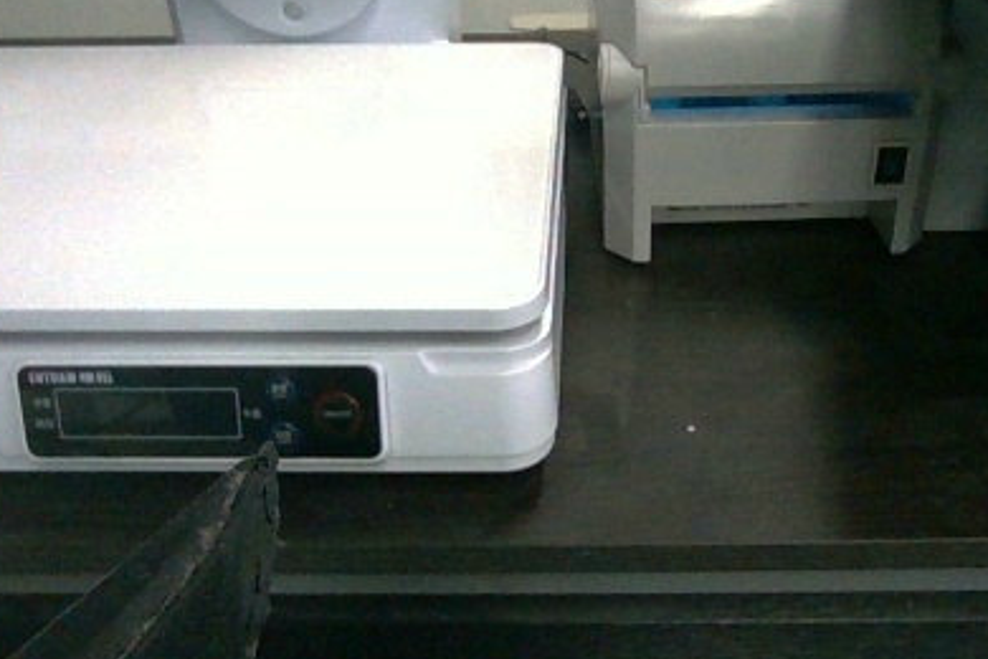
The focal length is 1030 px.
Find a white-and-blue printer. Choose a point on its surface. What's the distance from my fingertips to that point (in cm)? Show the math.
Where the fingertips would meet: at (680, 484), depth ≈ 10.1 cm
White-and-blue printer: at (768, 16), depth ≈ 49.2 cm
Ahead = object depth - fingertip depth = 49.2 - 10.1 = 39.1 cm
Right of the fingertips ≈ 7.7 cm
Down from the fingertips ≈ -13.6 cm
Straight-line distance = sqrt(ahead^2 + right^2 + down^2) = sqrt(39.1^2 + 7.7^2 + (-13.6)^2) = 42.1 cm
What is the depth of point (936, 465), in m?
0.423
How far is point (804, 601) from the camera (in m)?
0.401
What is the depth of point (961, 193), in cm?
56.4
